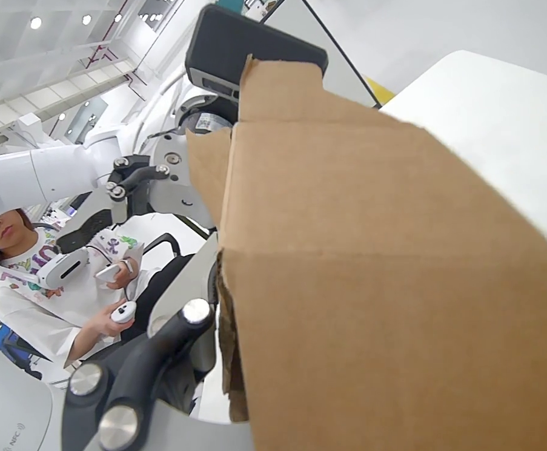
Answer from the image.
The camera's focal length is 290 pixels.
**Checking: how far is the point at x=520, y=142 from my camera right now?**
around 31.8 cm

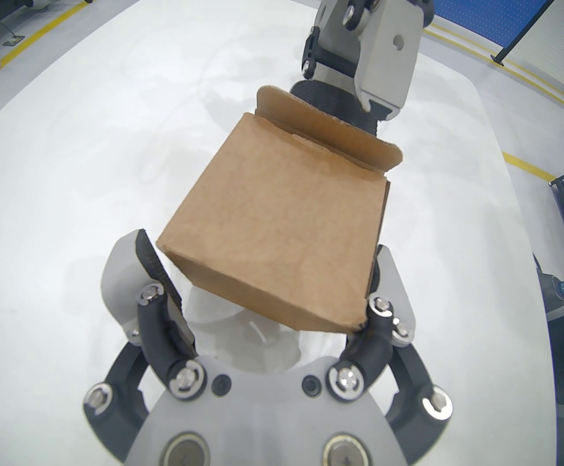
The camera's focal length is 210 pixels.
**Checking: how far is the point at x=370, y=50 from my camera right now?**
around 7.5 cm

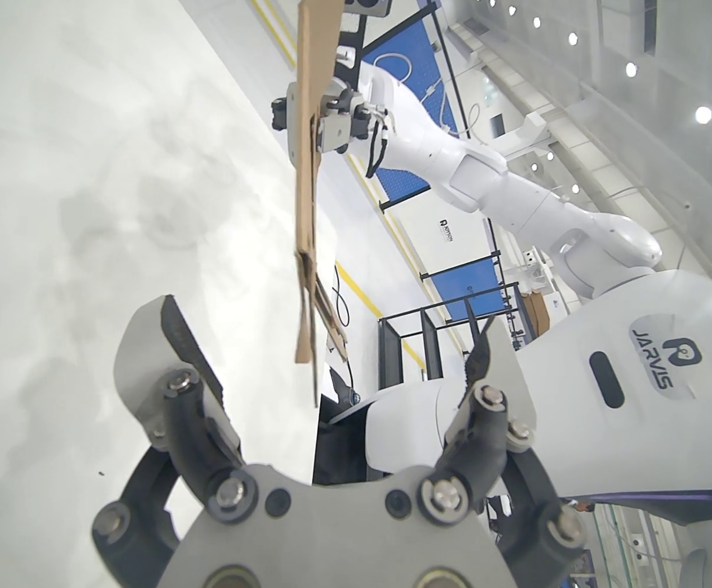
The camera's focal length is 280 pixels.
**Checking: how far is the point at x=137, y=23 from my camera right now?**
around 33.0 cm

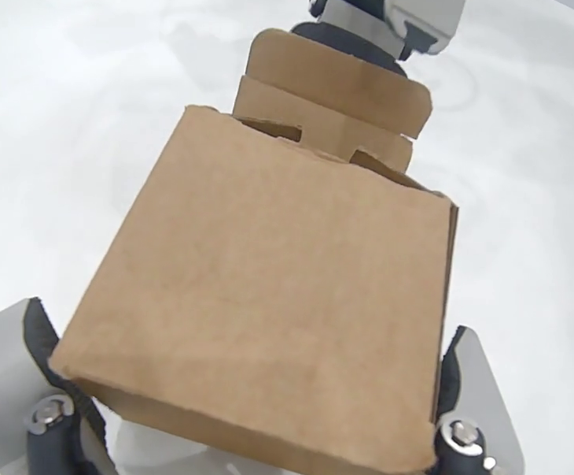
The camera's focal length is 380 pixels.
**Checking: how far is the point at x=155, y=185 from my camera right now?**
around 9.1 cm

